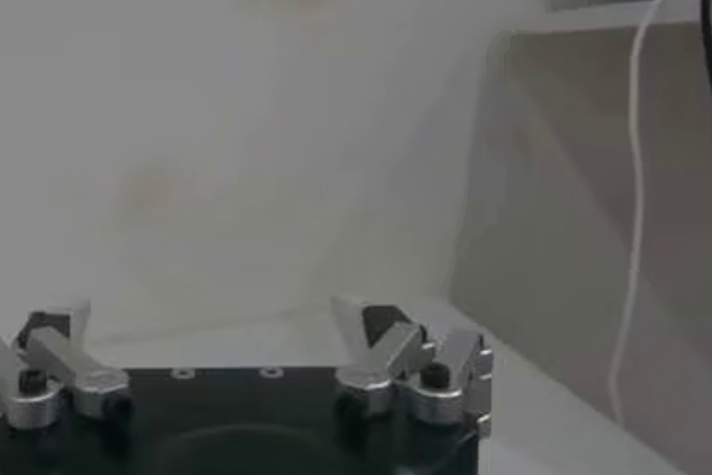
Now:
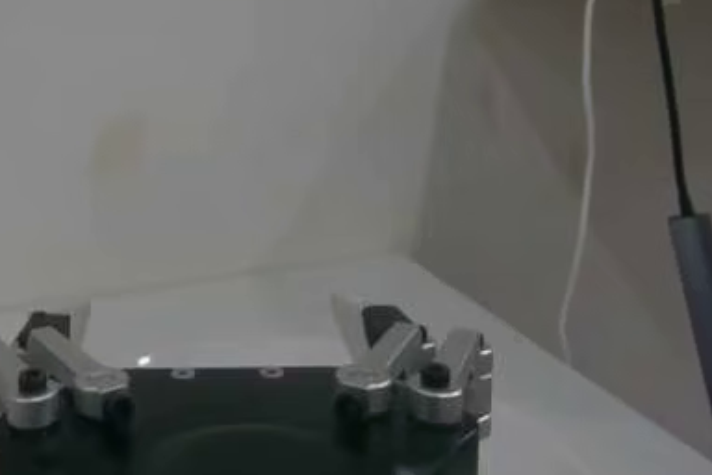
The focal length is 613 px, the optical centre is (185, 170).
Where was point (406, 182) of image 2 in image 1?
[443, 225]
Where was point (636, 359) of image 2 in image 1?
[694, 410]
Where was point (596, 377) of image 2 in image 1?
[649, 429]
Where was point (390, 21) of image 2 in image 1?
[424, 62]
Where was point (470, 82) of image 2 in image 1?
[508, 123]
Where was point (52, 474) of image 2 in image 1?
on the gripper
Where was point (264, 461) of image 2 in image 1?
on the gripper
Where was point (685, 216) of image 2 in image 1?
out of view
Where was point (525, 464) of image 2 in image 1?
out of view
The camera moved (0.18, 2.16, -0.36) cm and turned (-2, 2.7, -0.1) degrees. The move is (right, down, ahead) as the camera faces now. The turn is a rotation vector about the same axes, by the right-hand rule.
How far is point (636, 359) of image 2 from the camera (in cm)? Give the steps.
In image 1: (694, 410)
Lens distortion: too large to triangulate
Depth by eye ≈ 67.0 cm
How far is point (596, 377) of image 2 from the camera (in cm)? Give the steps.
In image 1: (649, 429)
Lens distortion: too large to triangulate
Depth by eye ≈ 68.0 cm
